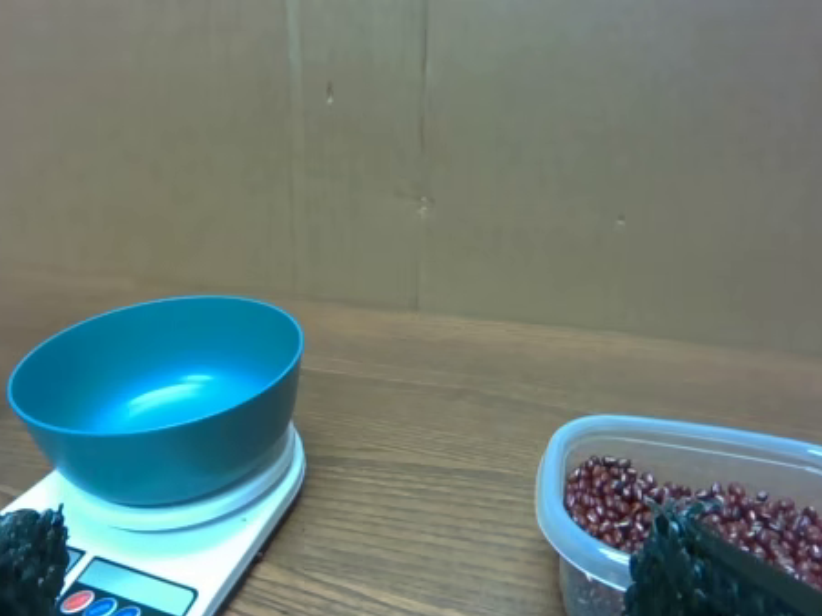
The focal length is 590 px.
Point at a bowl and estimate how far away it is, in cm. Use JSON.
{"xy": [154, 392], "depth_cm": 42.0}
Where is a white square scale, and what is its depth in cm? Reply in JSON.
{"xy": [163, 558], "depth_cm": 31.1}
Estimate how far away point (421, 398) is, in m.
0.491
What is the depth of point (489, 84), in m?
0.553
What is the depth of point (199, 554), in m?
0.313
